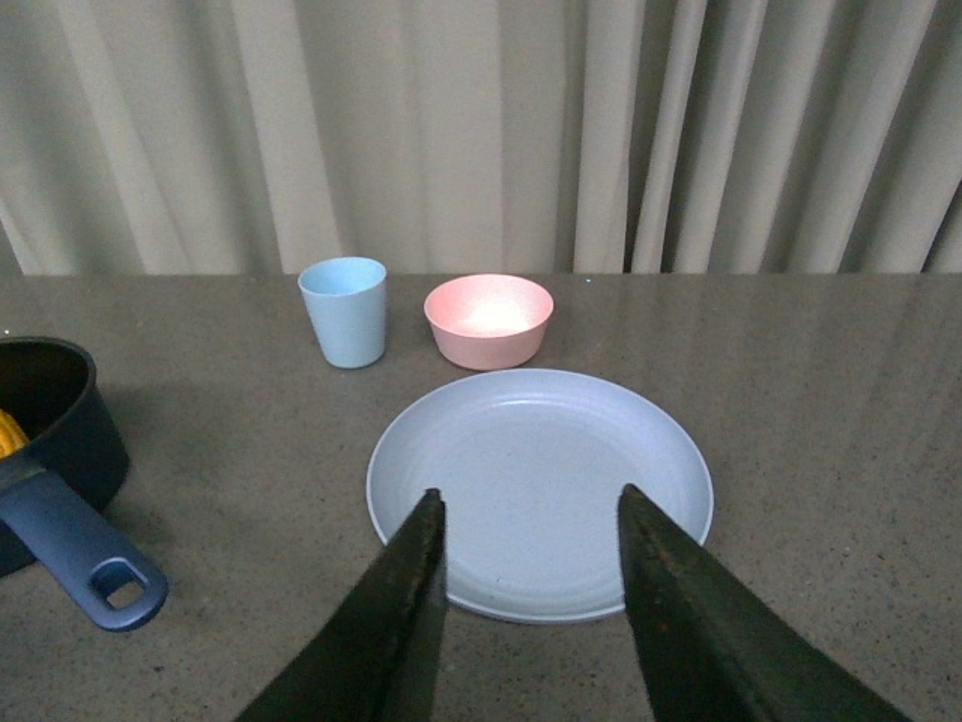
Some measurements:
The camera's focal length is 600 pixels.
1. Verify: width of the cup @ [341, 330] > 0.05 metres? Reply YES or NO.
YES.
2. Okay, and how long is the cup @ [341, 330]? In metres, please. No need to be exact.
close to 0.10 metres
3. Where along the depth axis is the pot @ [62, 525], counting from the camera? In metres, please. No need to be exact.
The depth is 0.28 metres.
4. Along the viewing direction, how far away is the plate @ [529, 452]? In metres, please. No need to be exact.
0.44 metres from the camera.
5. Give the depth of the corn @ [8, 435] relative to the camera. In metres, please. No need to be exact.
0.40 metres or so.
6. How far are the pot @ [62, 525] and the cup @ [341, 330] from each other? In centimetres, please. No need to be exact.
My estimate is 27 centimetres.
